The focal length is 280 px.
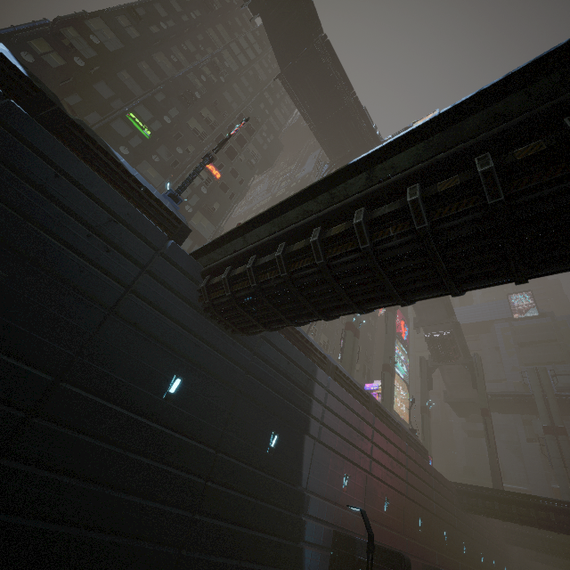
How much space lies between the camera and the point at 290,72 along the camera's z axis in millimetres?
28516

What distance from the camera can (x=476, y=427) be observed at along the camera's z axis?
179 feet

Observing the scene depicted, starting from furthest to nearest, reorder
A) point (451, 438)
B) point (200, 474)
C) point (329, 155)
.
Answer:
point (451, 438) > point (329, 155) > point (200, 474)

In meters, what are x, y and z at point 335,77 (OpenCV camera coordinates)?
(4.92, -20.25, 27.88)

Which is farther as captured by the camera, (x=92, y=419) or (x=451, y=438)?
(x=451, y=438)

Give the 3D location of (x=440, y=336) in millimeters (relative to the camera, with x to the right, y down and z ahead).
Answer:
(22665, 7468, 41562)

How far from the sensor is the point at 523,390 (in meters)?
51.7

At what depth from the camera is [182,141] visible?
2786cm

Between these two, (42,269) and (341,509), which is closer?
(42,269)

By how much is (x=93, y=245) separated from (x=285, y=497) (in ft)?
42.0

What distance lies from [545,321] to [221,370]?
7032 cm

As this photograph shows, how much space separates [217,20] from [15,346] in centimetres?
4700

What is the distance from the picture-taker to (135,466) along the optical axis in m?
8.60

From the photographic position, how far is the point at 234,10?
3994 cm

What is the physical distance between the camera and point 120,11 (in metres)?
24.2

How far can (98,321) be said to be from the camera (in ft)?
29.4

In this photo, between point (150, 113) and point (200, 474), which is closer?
point (200, 474)

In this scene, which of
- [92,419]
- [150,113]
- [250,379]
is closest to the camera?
[92,419]

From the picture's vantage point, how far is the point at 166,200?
42.1 ft

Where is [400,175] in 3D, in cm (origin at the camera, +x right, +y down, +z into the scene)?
(280, -267, 692)

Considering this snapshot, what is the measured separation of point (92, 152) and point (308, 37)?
25.9 metres

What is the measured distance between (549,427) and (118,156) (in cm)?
5232

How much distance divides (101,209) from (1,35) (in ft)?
59.9
